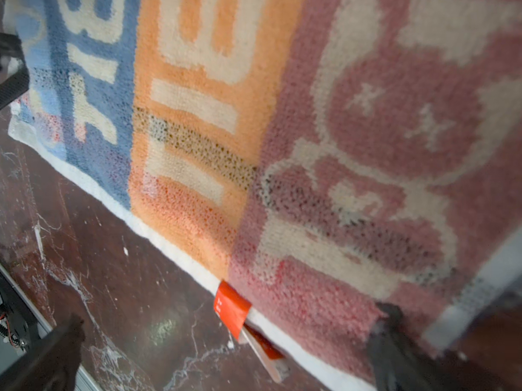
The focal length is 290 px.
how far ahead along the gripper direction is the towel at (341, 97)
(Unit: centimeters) approx. 1.6 cm
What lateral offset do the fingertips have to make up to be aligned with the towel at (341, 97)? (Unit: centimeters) right: 3.4 cm
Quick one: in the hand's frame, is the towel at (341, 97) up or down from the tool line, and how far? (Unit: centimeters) up: 6.8 cm
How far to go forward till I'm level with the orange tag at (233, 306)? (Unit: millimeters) approx. 22 mm
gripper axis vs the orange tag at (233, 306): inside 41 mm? yes
